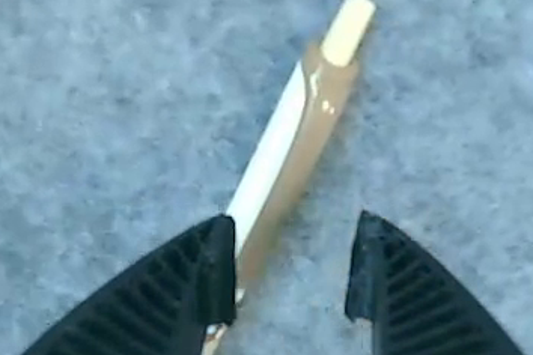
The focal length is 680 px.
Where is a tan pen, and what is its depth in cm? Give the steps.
Pixel: (304, 124)
Endpoints: (264, 131), (318, 158)
Apparent span = sqrt((318 - 264)**2 + (158 - 131)**2) = 60 px
Actual span ~ 1.2 cm
Depth = focal length * actual span / apparent span = 680 * 1.2 / 60 = 13.6 cm
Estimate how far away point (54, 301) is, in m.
0.153
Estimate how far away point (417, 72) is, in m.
0.131
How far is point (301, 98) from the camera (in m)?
0.129
